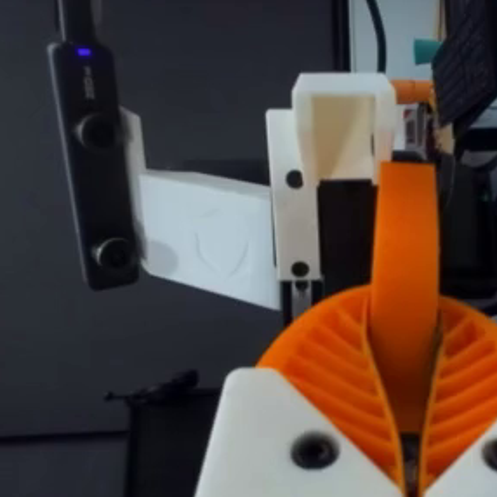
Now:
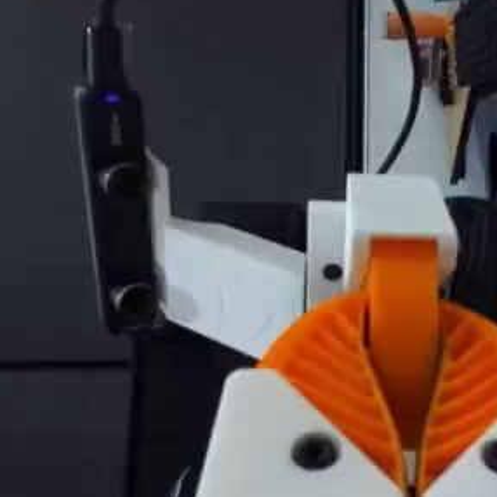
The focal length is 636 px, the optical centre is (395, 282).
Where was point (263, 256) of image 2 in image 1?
[233, 188]
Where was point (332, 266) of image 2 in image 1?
[297, 186]
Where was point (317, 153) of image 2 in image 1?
hidden
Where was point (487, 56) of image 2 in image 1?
[463, 86]
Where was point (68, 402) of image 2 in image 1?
[61, 472]
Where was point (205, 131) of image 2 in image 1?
hidden
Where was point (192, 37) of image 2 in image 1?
[185, 107]
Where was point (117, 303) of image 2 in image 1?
[97, 257]
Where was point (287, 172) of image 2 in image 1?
hidden
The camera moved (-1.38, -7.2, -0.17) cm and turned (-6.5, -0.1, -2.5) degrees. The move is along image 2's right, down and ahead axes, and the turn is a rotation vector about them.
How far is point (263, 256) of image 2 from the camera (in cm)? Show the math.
In image 1: (233, 188)
Lens distortion: small
Without the rotation = (233, 188) rotated by (6.5, 0.1, 2.5) degrees = (236, 106)
Parallax in y = 106 − 256 = -150 px
Pixels from centre = 106 − 282 = -176 px
Depth = (focal length × move down − pixels from centre × move ahead) ÷ parallax = (636 × (-7.2) − (-176) × (-0.17)) ÷ (-150) = (-4579.2 − 29.92) ÷ (-150) = -4609.12 ÷ (-150) = 30.7 cm
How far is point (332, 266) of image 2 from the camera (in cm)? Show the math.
In image 1: (297, 186)
Lens distortion: small
Without the rotation = (297, 186) rotated by (6.5, 0.1, 2.5) degrees = (302, 106)
Parallax in y = 106 − 266 = -160 px
Pixels from centre = 106 − 282 = -176 px
Depth = (focal length × move down − pixels from centre × move ahead) ÷ parallax = (636 × (-7.2) − (-176) × (-0.17)) ÷ (-160) = (-4579.2 − 29.92) ÷ (-160) = -4609.12 ÷ (-160) = 28.8 cm
